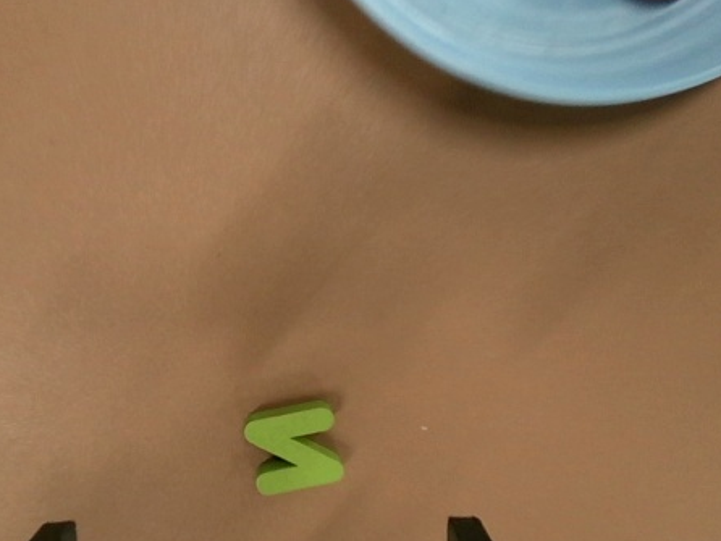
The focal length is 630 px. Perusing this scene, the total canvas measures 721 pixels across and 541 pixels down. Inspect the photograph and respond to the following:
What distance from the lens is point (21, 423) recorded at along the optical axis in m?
0.21

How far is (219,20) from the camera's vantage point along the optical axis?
19.6cm

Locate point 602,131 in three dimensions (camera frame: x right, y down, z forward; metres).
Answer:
(0.081, -0.046, 0.220)

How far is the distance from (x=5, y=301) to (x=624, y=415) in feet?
0.75

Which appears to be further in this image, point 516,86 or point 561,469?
point 561,469

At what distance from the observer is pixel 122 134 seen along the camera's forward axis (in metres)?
0.20

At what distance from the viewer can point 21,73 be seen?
191mm

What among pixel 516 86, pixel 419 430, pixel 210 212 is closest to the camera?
pixel 516 86

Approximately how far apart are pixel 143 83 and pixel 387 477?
0.16 m

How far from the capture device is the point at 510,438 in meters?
0.24

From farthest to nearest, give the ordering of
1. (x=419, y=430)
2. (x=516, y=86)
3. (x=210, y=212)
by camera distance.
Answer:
(x=419, y=430) > (x=210, y=212) > (x=516, y=86)

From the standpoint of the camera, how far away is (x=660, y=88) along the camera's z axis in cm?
19.2

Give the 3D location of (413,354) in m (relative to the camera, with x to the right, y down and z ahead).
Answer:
(0.018, 0.030, 0.226)

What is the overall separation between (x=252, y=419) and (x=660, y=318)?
15.2 cm

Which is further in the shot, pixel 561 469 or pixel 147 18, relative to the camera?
pixel 561 469

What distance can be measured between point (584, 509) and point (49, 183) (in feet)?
0.76

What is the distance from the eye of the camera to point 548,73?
193 millimetres

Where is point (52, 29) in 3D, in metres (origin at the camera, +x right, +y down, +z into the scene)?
(-0.096, -0.075, 0.190)

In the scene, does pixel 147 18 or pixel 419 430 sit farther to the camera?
pixel 419 430

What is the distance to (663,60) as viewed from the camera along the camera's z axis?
0.20 m

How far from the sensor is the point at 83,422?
21.3 cm

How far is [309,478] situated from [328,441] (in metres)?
0.01

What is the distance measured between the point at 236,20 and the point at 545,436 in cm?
18.3
